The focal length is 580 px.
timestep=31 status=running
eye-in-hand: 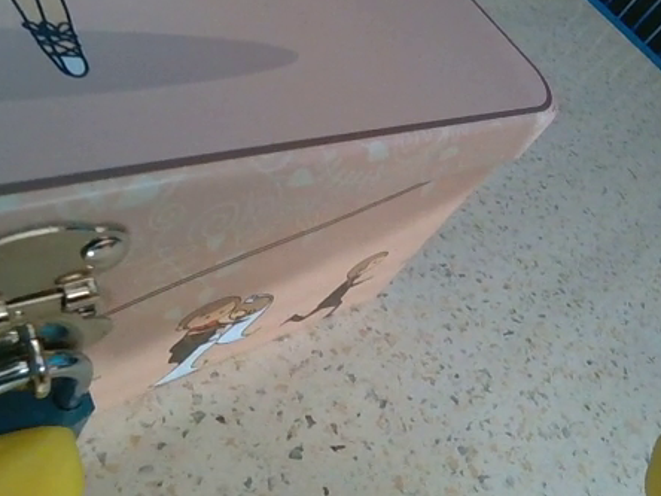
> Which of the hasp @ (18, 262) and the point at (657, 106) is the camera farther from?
point at (657, 106)
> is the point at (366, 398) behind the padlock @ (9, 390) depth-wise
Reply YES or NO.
YES
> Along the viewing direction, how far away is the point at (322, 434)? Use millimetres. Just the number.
154
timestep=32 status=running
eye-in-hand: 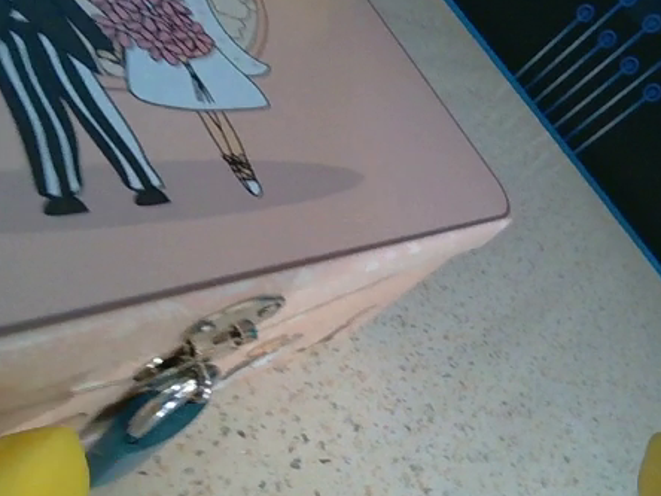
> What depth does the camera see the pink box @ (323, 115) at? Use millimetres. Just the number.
148
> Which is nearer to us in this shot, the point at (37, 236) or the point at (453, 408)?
point at (37, 236)
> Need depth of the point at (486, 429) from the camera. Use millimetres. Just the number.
255
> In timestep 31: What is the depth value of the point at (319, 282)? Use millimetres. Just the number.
141
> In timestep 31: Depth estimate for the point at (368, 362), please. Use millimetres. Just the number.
174
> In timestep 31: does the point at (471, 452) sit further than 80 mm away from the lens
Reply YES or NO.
YES
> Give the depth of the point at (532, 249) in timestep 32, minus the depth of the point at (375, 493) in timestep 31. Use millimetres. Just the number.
246
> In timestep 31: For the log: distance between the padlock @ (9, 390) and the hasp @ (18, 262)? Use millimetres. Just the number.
21
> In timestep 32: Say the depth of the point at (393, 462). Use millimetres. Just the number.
212
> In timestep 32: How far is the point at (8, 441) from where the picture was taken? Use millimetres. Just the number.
85
